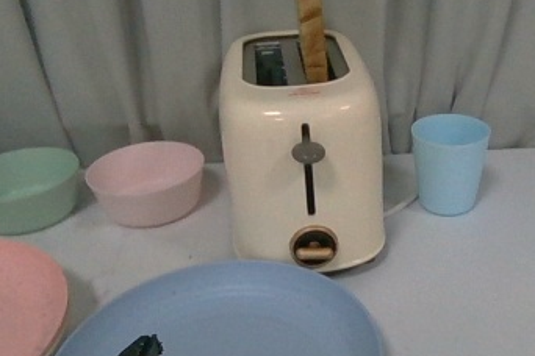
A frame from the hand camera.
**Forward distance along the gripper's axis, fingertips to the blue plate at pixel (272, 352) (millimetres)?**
264 mm

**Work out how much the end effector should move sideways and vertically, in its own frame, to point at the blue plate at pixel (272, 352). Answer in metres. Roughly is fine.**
left 0.06 m, down 0.26 m

